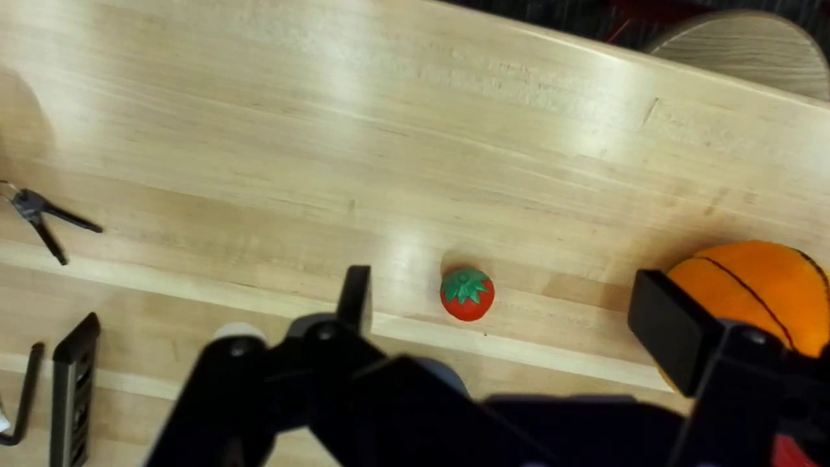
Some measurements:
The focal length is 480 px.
open gripper how much for the red strawberry-like toy at (x=468, y=292) in centimeters? Round it. 4 cm
distance camera the red strawberry-like toy at (x=468, y=292)
(in centimeters) Round it. 38 cm
